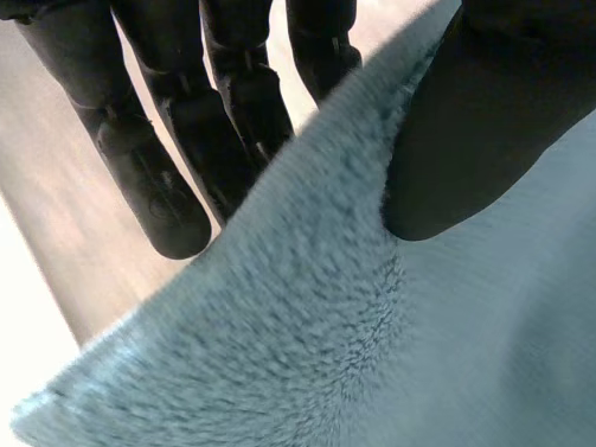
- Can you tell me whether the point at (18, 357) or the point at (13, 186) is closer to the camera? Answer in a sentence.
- Checking the point at (18, 357) against the point at (13, 186), the one with less depth is the point at (18, 357).
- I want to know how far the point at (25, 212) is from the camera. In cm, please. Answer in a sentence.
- From the lens, the point at (25, 212) is about 74.7 centimetres away.
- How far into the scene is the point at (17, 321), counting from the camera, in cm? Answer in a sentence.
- The distance between the lens and the point at (17, 321) is 63.3 centimetres.
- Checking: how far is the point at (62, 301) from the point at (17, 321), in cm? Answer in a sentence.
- The straight-line distance between the point at (62, 301) and the point at (17, 321) is 6.6 centimetres.
